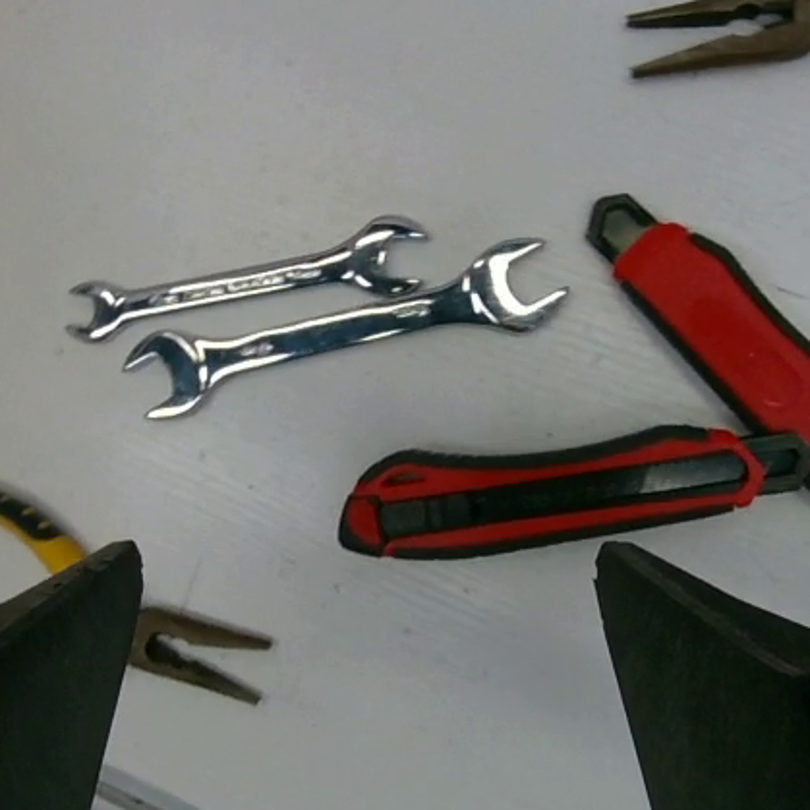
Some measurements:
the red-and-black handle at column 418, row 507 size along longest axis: 6.1 inches
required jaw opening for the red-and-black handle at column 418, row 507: 1.2 inches
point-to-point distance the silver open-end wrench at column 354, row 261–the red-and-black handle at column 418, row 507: 3.7 inches
